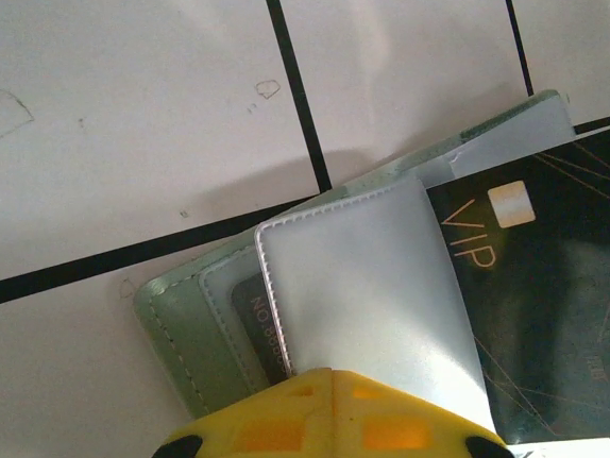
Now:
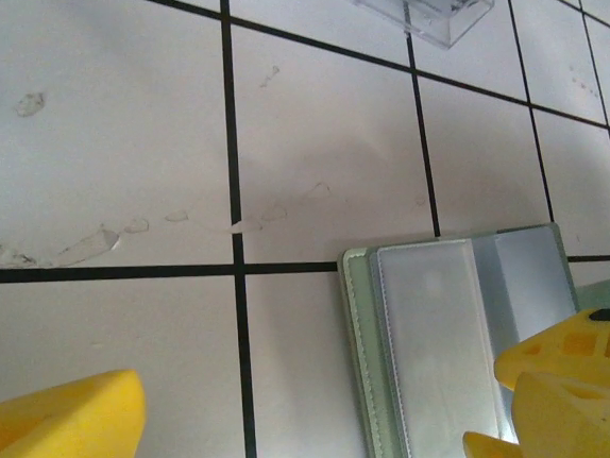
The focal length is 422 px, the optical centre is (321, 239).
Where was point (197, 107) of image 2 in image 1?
out of view
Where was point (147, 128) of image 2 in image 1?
out of view
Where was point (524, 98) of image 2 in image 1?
out of view
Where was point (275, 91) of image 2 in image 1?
out of view
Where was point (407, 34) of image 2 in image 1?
out of view
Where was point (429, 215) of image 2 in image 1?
[293, 110]
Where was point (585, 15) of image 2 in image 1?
out of view
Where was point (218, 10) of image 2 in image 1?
out of view
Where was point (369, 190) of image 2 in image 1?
[138, 87]
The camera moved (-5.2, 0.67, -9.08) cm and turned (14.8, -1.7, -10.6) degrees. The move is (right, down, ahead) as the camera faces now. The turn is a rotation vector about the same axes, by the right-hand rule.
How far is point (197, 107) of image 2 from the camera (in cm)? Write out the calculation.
Match in image 1: out of view, so can't triangulate
Depth by eye ≈ 15.2 cm
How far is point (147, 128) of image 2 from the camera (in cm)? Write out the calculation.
Match in image 1: out of view, so can't triangulate
Depth by eye ≈ 14.1 cm
